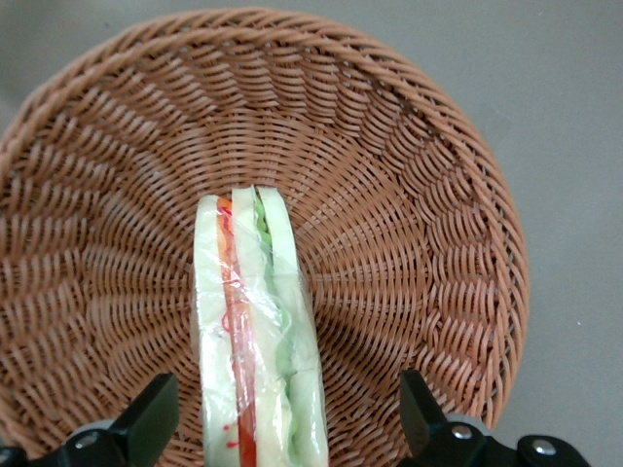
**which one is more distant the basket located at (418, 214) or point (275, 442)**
the basket located at (418, 214)

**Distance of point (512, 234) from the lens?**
7.5 in

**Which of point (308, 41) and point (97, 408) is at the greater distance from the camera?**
point (97, 408)

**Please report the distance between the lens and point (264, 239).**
6.9 in

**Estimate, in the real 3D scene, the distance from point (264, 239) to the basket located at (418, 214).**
4.2 in

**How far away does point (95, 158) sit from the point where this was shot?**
8.6 in

